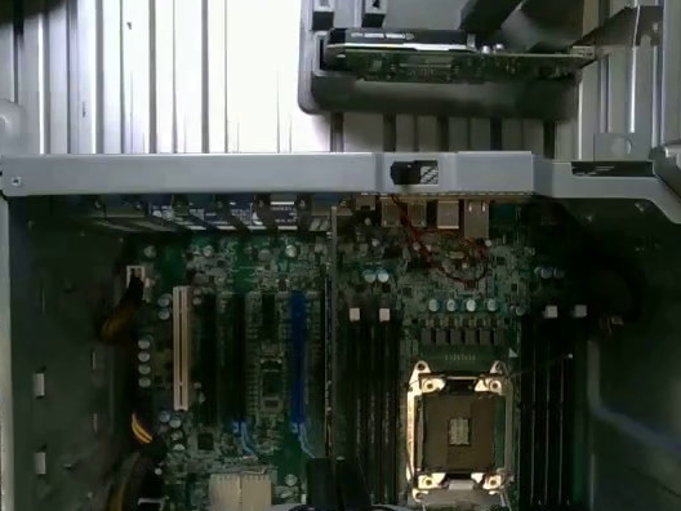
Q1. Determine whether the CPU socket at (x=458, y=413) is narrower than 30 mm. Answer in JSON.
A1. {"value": false}

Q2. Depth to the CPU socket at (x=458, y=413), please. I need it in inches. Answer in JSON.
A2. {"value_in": 14.4}

